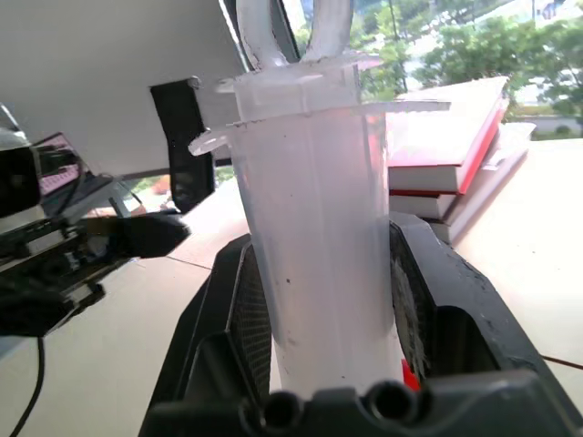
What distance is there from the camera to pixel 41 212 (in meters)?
0.185

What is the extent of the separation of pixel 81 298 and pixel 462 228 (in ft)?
1.309

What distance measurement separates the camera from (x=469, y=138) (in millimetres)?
395

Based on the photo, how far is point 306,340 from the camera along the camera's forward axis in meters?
0.086

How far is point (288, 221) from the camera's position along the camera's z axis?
75 mm

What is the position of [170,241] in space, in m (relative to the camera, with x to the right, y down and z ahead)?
(-0.067, 0.013, 0.205)

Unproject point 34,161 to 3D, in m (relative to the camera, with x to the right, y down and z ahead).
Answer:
(-0.141, -0.032, 0.197)

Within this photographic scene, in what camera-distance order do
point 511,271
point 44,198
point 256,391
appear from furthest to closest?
point 511,271 → point 44,198 → point 256,391

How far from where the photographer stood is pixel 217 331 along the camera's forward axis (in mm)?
60

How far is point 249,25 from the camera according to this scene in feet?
0.238

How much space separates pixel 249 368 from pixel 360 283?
0.030 meters

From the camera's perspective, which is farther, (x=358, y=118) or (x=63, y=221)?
(x=63, y=221)

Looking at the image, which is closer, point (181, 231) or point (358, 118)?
point (358, 118)

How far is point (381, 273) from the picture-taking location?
0.267 feet

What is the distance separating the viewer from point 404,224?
0.267ft

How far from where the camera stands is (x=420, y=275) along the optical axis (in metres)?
0.066

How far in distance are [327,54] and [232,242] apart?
0.047 metres

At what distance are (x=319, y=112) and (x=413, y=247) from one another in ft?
0.108

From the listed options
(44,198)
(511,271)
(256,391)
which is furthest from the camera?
(511,271)

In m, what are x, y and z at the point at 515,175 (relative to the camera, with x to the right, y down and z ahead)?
(0.311, -0.060, 0.486)

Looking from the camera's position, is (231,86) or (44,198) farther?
(44,198)

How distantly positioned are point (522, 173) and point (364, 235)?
513mm

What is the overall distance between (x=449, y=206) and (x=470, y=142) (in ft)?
0.245
